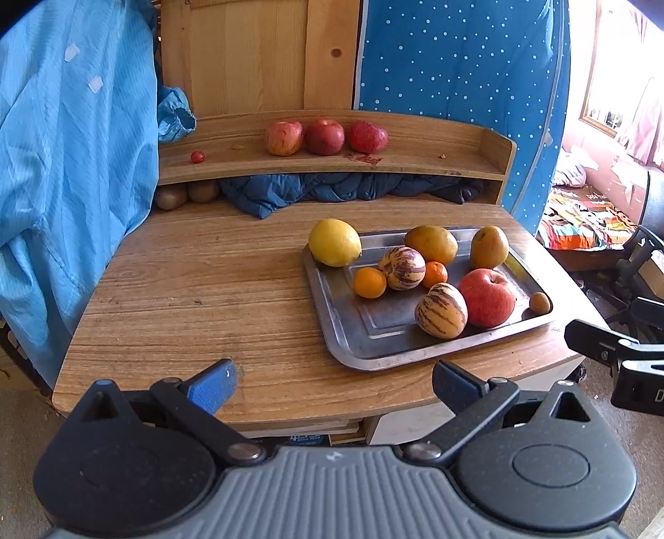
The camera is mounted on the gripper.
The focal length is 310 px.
Suppose the red apple @ [489, 298] gets nudged to the left in the picture; would it end up more centred?
Yes
If I push the red apple @ [489, 298] from its right side, will it move away from the centre or toward the centre of the photo?
Toward the centre
